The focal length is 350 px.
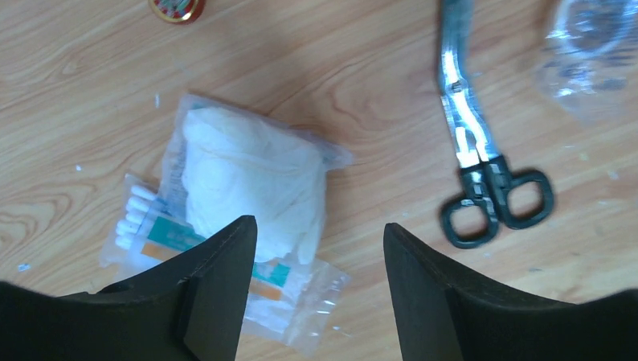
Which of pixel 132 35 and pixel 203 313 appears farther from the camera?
pixel 132 35

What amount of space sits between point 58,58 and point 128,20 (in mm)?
44

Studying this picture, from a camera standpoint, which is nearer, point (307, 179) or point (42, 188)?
point (307, 179)

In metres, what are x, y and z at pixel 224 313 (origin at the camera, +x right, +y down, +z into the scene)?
(-0.028, 0.039, 0.102)

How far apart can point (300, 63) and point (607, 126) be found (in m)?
0.164

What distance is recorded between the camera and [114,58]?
180 millimetres

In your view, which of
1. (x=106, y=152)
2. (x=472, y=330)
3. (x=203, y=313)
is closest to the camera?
(x=472, y=330)

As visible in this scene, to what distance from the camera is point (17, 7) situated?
0.175 meters

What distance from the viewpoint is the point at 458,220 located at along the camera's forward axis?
199mm

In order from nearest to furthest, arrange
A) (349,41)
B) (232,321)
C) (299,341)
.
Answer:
(232,321) → (349,41) → (299,341)

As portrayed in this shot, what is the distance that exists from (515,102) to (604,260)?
0.114 metres

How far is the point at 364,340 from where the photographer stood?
0.226m

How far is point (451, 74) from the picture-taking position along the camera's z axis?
0.172m

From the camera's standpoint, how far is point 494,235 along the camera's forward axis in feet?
0.642

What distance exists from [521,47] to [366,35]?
0.077 meters

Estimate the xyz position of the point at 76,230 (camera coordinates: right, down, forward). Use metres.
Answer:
(-0.149, 0.031, 0.211)

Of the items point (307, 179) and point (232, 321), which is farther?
point (307, 179)

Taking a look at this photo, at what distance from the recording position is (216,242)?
4.41 inches

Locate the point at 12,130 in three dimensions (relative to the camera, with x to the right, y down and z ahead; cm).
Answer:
(-17.3, -2.8, 19.4)

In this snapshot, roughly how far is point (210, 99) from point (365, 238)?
0.382 ft

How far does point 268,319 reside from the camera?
218mm

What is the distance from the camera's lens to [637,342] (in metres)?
0.034

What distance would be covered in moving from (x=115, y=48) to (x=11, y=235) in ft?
0.453
